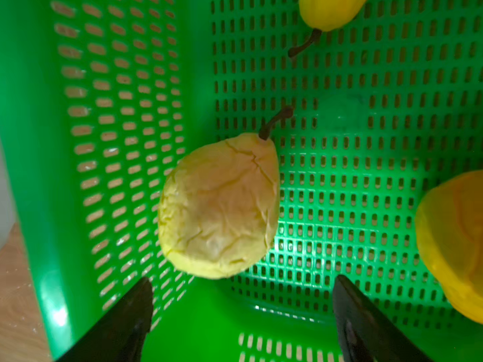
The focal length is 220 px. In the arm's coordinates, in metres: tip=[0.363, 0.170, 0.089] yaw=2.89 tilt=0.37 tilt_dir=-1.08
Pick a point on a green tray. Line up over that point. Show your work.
Green tray: at (138, 64)
Going straight down, the gripper lands at: (253, 266)
Error right in the image ≈ -0.066 m
Error up in the image ≈ 0.092 m
Image right, in the arm's axes = (cos(yaw), sin(yaw)) = (cos(2.89), sin(2.89)) = (-0.969, 0.249)
Image up, in the arm's axes = (-sin(yaw), cos(yaw)) = (-0.249, -0.969)
Move = error right × image right + error up × image up = -0.066 × (-0.969, 0.249) + 0.092 × (-0.249, -0.969) = (0.041, -0.106) m
New position = tip + move = (0.363, 0.170) + (0.041, -0.106) = (0.404, 0.064) m
Distance to move = √(0.041² + (-0.106)²) = 0.114 m
Lined up to begin with (within 0.02 m)? 0.114 ≥ 0.02, so no
